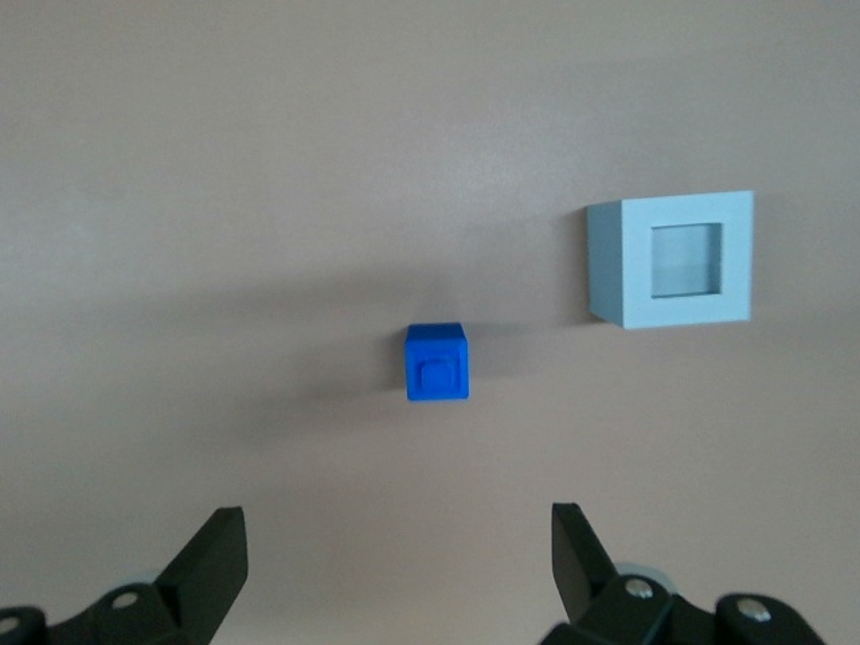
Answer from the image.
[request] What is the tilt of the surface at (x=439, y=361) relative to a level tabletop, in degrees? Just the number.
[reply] 14
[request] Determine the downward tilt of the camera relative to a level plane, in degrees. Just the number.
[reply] 81
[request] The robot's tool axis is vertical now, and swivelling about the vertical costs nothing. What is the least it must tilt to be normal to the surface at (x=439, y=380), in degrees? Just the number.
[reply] 6
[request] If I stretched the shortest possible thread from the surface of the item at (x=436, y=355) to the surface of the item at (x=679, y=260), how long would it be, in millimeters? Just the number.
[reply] 105
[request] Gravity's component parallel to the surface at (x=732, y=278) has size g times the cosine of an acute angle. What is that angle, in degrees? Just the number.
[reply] 88
